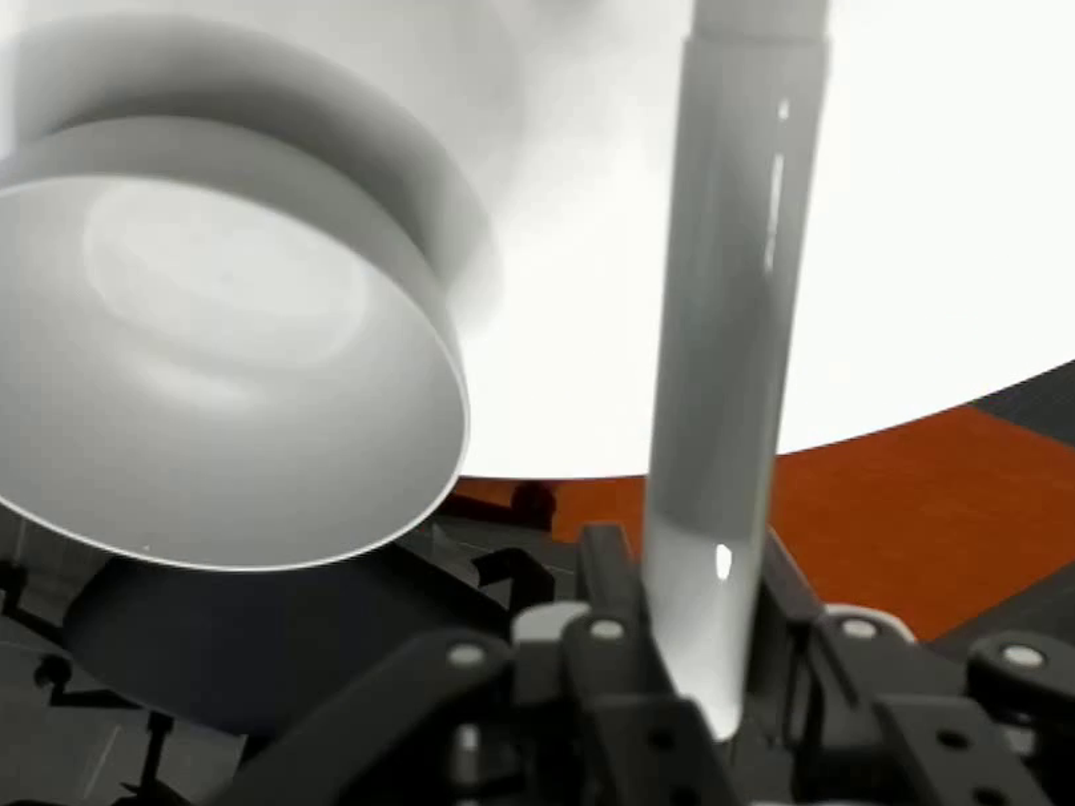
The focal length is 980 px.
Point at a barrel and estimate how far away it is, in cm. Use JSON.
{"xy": [735, 268], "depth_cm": 13.0}
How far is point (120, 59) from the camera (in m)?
0.277
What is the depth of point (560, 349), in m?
0.374
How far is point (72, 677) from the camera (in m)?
2.377
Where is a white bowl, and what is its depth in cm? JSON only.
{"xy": [169, 373], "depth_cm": 36.8}
